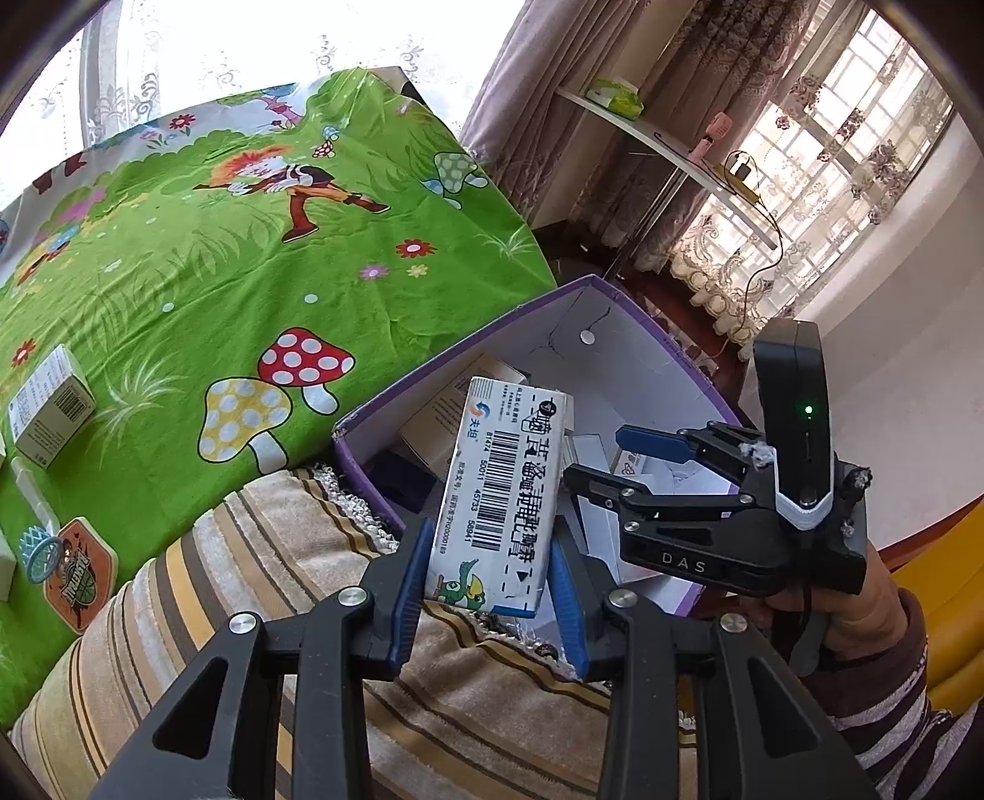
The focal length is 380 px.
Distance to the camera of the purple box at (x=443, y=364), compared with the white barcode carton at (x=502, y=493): farther.
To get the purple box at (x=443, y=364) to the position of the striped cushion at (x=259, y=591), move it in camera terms 0.054 metres to the left, 0.102 metres down and 0.143 metres back.
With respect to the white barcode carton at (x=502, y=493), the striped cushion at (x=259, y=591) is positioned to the left in the frame.
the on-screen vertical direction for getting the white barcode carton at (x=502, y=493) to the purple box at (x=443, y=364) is up
